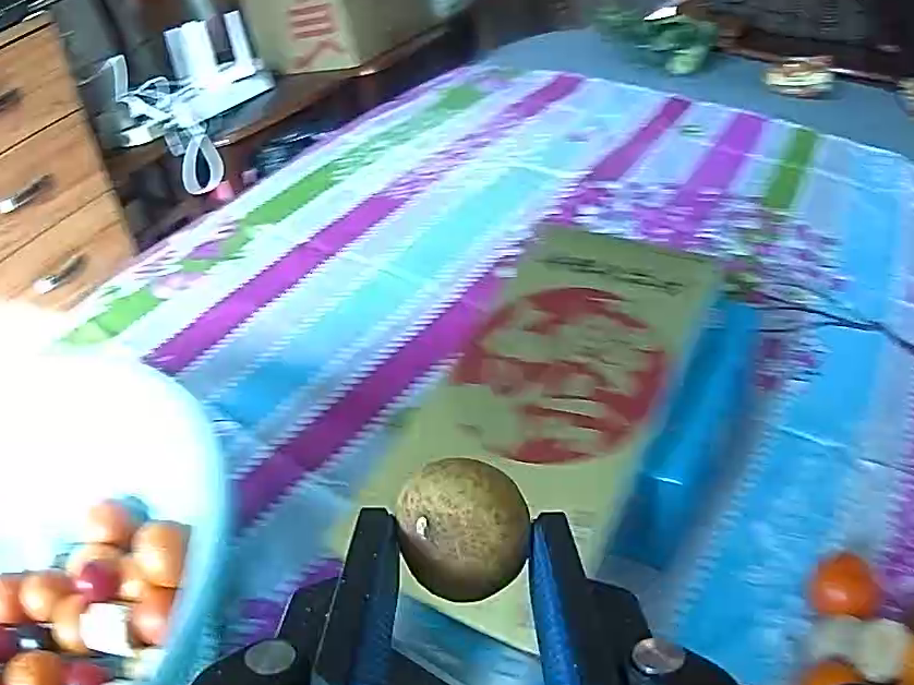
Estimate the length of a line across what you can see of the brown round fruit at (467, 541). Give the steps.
Actual size ≈ 2.7 cm
Edges: (451, 457), (479, 602)
Size in the image = √((479 − 451)² + (602 − 457)²) = 148 px
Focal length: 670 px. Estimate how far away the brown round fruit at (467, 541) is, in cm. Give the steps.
Distance from the camera = focal length × actual size ÷ size in the image = 670 × 2.7 ÷ 148 = 12.2 cm
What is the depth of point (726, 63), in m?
1.033
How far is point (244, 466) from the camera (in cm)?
46.5
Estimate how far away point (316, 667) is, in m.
0.075
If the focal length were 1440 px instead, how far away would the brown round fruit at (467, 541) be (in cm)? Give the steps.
Distance from the camera = focal length × actual size ÷ size in the image = 1440 × 2.7 ÷ 148 = 26.3 cm
